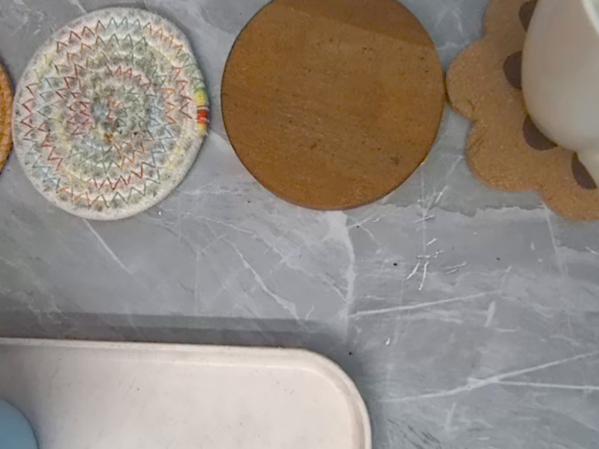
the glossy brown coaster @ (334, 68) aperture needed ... 4 in
